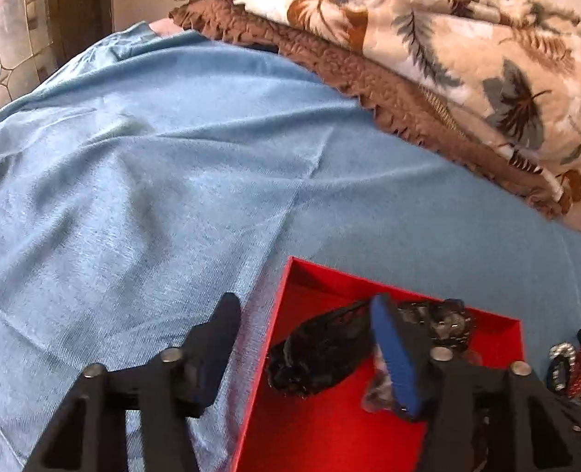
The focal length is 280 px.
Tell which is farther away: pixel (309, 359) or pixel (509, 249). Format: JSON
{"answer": "pixel (509, 249)"}
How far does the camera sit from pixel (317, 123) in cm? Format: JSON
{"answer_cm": 33.3}
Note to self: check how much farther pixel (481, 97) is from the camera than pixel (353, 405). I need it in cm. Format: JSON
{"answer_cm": 10.8}
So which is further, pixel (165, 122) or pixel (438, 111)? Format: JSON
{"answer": "pixel (438, 111)"}
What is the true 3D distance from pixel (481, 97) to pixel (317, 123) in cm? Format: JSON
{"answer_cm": 22.9}
